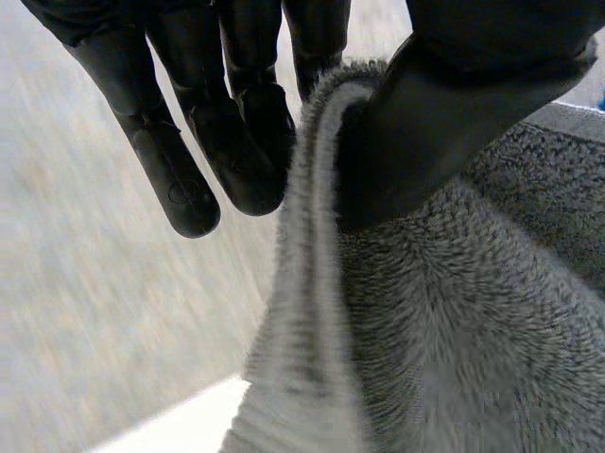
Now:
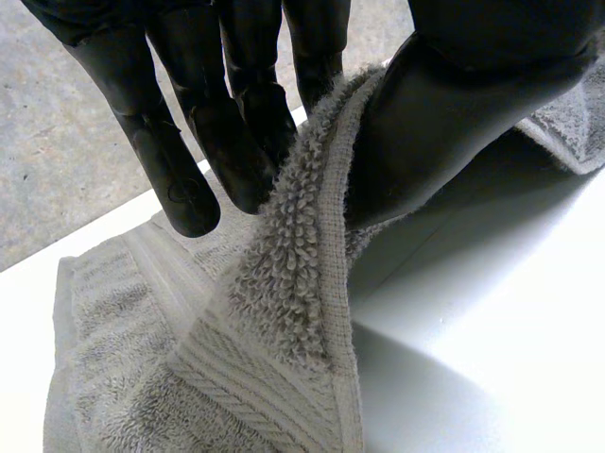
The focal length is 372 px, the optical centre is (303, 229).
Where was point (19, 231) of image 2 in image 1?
[118, 411]
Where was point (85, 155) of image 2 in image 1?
[191, 340]
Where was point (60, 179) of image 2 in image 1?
[164, 362]
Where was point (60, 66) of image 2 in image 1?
[188, 262]
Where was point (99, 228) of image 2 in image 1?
[189, 421]
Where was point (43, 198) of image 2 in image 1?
[146, 380]
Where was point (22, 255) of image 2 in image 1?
[114, 436]
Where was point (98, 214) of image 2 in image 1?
[189, 398]
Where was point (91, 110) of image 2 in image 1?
[204, 299]
